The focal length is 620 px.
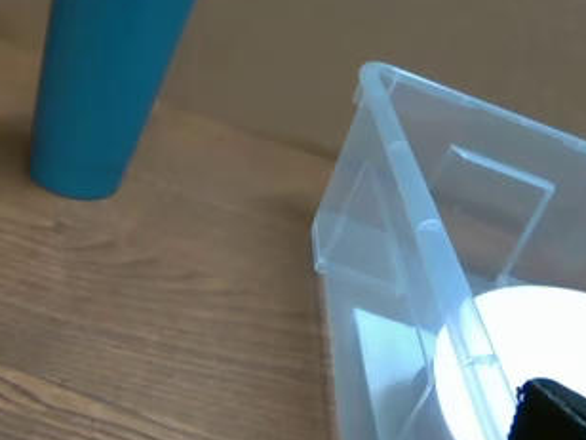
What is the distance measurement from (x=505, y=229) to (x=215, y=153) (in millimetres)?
245

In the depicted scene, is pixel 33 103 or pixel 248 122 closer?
pixel 33 103

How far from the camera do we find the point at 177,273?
389 millimetres

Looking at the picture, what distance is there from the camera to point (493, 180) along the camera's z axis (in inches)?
18.82

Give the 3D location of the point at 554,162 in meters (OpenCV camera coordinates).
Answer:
(0.190, -0.043, 0.479)

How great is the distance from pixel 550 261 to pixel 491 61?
0.630 feet

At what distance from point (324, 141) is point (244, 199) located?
0.526 feet

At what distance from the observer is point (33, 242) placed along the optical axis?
1.156 feet

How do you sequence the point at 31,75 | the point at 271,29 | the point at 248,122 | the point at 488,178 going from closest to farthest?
the point at 488,178 < the point at 31,75 < the point at 271,29 < the point at 248,122

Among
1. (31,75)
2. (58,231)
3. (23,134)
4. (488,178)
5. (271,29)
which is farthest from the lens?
(271,29)

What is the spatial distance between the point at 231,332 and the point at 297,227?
148mm

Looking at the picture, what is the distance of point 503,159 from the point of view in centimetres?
46.9

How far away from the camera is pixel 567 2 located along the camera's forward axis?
56.1 cm

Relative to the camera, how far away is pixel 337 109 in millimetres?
610

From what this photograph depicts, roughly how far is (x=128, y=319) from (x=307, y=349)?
110mm

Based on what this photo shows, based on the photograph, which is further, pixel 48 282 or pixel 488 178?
pixel 488 178

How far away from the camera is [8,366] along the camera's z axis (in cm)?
27.9

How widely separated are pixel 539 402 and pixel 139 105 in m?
0.331

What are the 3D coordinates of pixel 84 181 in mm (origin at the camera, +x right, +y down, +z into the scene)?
(-140, -25, 400)

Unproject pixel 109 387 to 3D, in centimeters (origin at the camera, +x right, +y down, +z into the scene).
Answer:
(-8.9, 8.1, 29.6)

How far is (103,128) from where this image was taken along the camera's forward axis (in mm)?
376

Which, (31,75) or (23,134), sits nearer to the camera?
(23,134)

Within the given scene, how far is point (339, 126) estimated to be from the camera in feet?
2.032
